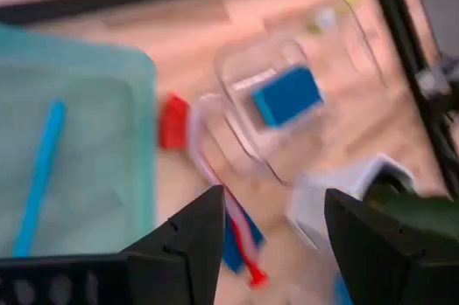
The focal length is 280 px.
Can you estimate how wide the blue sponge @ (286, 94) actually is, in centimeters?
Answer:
7
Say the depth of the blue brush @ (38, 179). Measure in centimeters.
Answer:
28
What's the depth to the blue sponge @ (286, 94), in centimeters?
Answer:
47
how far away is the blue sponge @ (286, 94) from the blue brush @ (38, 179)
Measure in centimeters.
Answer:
35
